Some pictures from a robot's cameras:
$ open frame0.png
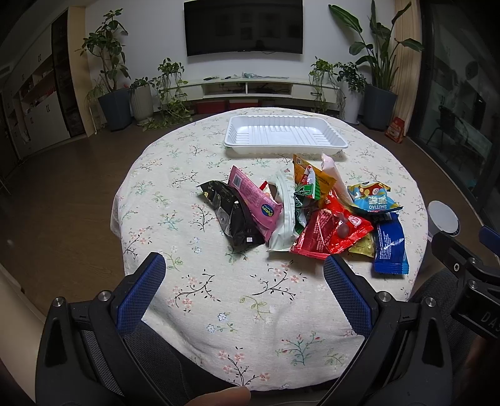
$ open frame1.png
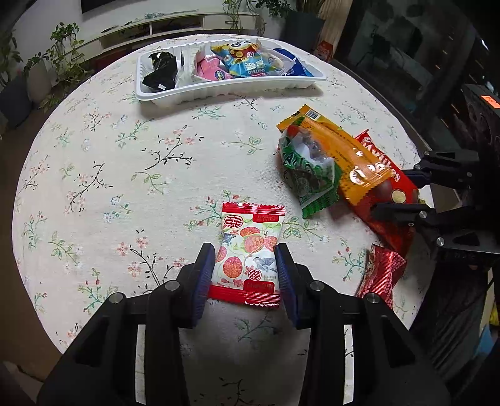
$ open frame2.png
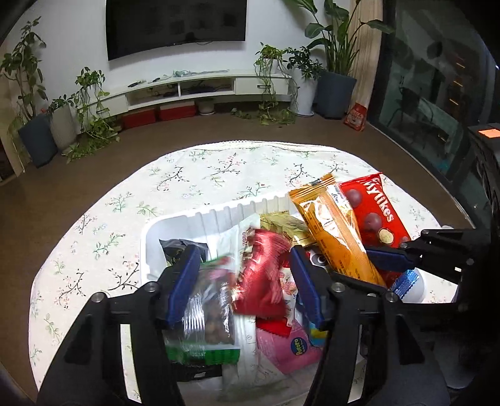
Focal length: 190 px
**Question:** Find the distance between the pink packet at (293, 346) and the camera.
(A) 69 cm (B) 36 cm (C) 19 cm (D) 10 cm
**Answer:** (D)

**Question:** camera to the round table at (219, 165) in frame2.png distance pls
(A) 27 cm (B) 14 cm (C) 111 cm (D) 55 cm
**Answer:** (A)

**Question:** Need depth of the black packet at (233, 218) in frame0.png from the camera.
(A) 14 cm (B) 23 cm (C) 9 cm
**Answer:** (B)

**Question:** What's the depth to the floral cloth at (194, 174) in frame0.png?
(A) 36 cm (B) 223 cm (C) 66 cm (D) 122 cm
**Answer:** (A)

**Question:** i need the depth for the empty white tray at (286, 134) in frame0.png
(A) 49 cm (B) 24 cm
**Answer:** (A)

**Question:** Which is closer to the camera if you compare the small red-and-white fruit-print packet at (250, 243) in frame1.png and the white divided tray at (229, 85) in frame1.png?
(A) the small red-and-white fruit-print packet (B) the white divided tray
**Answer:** (A)

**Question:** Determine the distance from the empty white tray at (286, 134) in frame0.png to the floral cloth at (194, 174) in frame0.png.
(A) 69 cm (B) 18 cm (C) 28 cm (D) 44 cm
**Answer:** (C)

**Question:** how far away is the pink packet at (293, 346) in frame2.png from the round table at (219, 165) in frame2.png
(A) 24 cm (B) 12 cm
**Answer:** (A)

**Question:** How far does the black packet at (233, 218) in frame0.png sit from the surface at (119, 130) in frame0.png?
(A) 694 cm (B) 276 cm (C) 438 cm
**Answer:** (B)

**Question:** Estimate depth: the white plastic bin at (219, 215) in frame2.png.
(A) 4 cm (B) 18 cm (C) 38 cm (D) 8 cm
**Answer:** (B)

